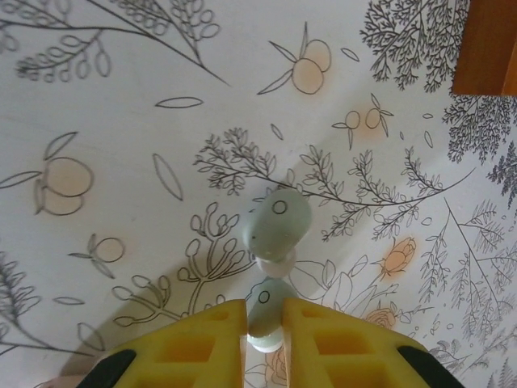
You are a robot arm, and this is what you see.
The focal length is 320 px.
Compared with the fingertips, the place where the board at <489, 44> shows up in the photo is higher.
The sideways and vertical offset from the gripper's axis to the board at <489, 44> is 78 millimeters right and 73 millimeters up.
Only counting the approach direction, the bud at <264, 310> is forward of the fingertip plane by 7 millimeters.
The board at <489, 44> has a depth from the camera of 107 millimeters.
